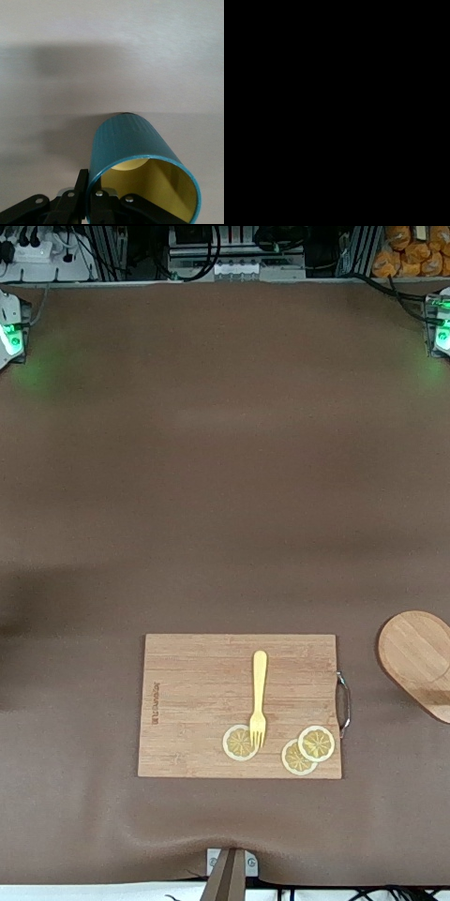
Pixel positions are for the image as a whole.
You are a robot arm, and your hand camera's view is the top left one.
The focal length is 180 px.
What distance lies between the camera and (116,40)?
18.7 centimetres

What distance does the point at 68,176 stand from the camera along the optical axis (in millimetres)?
239

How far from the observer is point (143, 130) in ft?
0.524

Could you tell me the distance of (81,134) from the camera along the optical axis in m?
0.221

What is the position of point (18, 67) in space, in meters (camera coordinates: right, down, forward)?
(-0.104, -0.050, 0.194)

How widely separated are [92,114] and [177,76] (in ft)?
0.341

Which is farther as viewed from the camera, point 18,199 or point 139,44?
point 18,199

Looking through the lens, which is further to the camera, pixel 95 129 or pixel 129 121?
pixel 95 129

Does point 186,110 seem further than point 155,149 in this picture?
Yes

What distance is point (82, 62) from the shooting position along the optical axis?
0.635 ft

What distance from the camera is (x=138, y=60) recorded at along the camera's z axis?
0.194 meters

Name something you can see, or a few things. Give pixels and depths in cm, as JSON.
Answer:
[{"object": "cup", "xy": [131, 142], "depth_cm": 13.3}]

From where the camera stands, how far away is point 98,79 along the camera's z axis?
199mm

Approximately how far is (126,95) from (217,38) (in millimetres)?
108

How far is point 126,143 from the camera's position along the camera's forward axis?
13.3 centimetres

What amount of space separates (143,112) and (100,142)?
74mm

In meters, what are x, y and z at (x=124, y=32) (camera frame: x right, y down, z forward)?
(0.012, -0.081, 0.185)

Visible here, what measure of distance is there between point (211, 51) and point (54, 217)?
203mm
